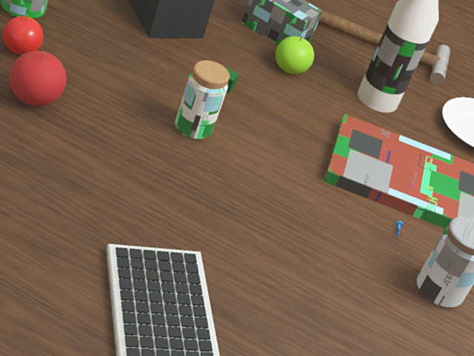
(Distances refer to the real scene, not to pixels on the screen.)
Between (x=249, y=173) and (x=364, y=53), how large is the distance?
48.8 cm

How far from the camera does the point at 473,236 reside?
150.9cm

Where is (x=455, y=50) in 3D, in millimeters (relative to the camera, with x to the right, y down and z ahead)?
(434, -252, 2149)

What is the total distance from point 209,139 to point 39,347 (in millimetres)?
520

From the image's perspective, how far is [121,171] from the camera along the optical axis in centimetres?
159.2

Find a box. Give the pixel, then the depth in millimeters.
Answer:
[281,18], 1946 millimeters

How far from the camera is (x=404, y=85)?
1881 mm

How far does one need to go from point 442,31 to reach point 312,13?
1.221ft

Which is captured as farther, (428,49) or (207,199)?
(428,49)

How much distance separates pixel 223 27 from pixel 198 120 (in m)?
0.35

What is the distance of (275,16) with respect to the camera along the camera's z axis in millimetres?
1952

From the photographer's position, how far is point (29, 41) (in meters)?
1.70

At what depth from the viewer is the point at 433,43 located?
2.15 m

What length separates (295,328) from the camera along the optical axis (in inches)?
57.21

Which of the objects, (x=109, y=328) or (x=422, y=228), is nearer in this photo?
(x=109, y=328)

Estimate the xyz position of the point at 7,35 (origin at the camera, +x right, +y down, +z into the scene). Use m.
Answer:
(-0.362, -0.224, 1.705)

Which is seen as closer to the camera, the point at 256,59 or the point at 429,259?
the point at 429,259

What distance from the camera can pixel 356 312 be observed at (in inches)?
59.40
